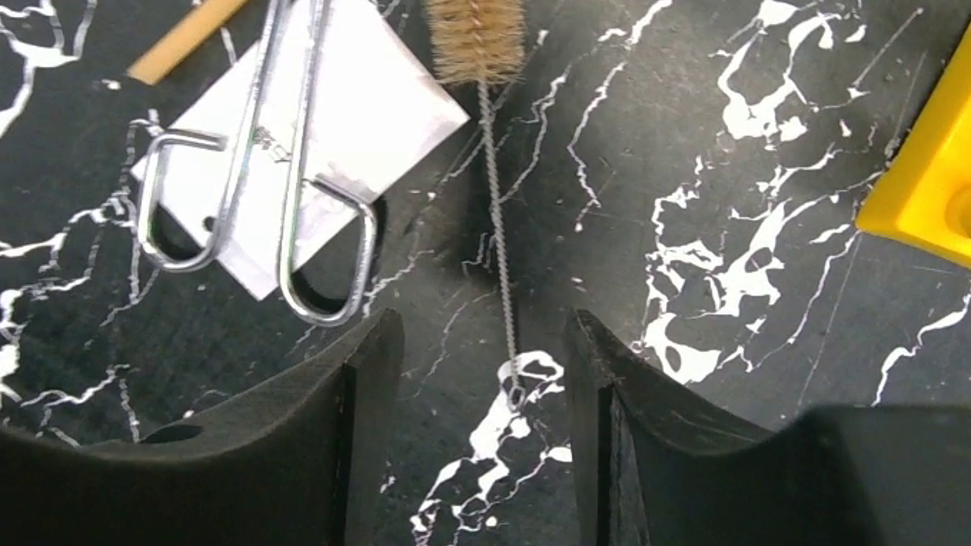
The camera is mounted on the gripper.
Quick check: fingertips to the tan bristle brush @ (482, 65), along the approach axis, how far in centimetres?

6.3

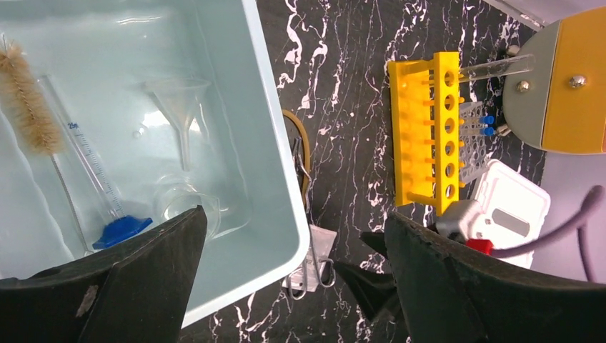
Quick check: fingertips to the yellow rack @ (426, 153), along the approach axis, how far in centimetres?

27.8

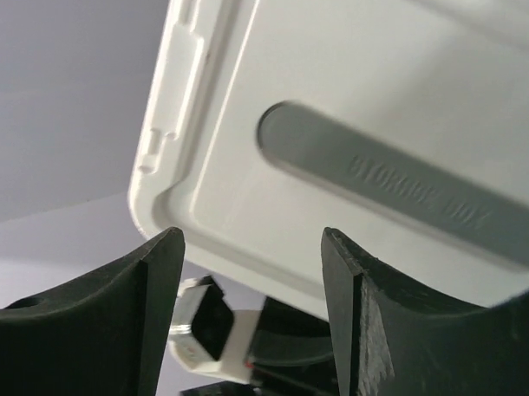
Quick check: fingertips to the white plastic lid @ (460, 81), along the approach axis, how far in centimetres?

7.1

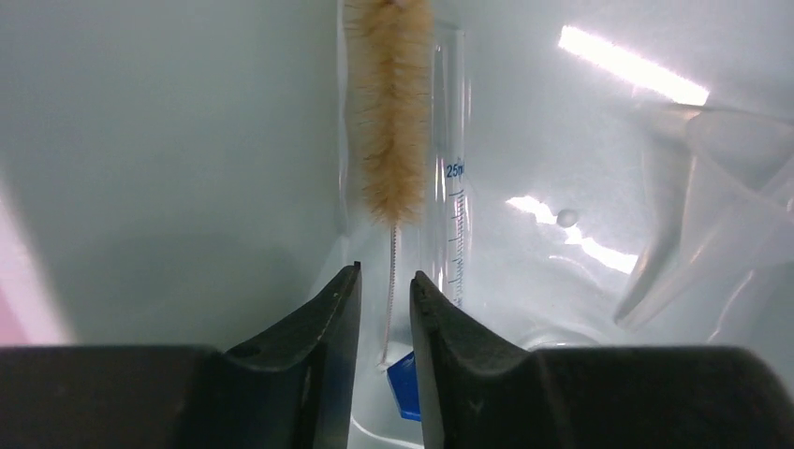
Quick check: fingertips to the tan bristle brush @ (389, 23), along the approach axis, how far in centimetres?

4.6

